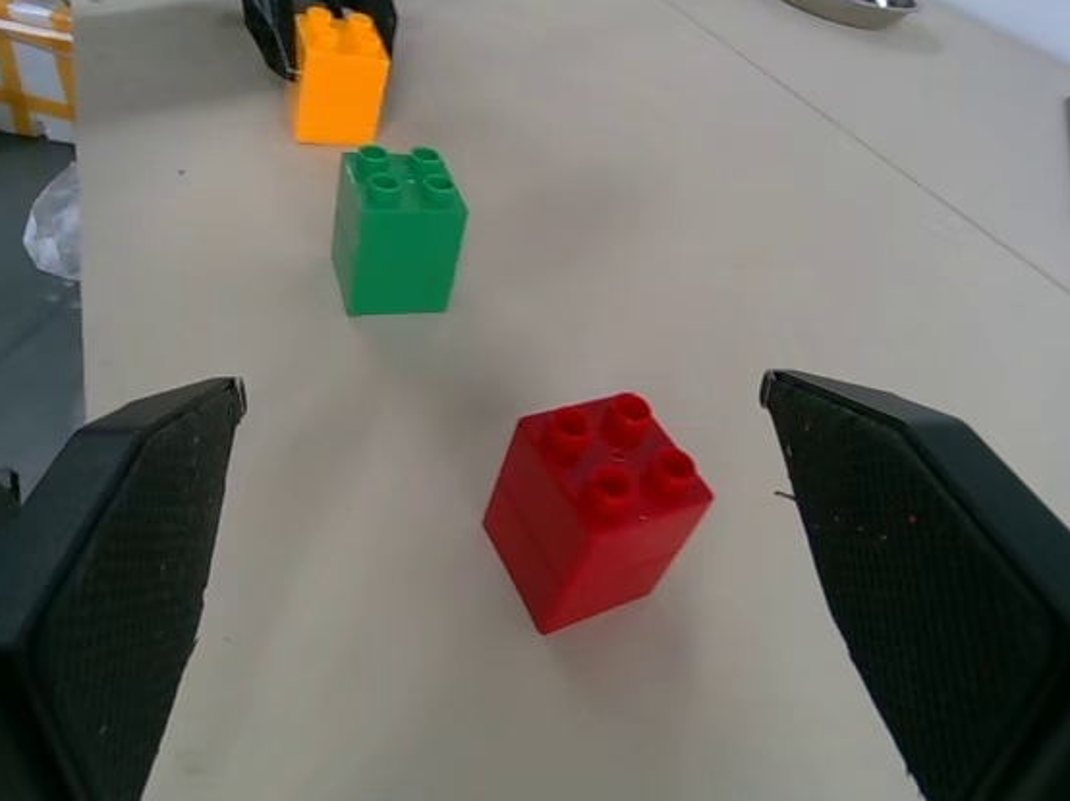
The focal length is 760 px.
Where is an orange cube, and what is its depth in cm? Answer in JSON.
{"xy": [337, 95], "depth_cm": 28.8}
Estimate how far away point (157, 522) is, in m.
0.075
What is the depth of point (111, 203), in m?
0.250
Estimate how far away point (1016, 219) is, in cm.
39.0
